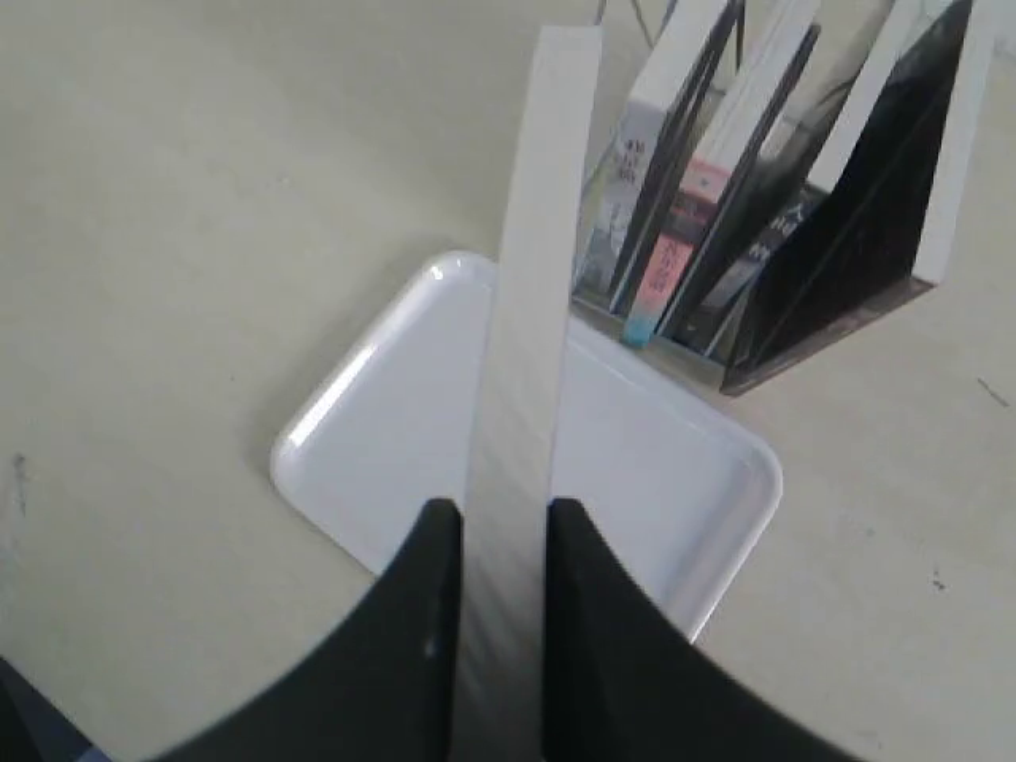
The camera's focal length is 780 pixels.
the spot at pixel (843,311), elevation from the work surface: 159 mm.
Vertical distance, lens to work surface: 471 mm.
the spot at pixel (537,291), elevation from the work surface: 364 mm.
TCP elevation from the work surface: 347 mm.
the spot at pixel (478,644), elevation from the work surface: 366 mm.
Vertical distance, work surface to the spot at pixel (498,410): 365 mm.
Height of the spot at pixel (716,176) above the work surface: 199 mm.
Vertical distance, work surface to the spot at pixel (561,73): 361 mm.
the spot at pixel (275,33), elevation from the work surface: 0 mm.
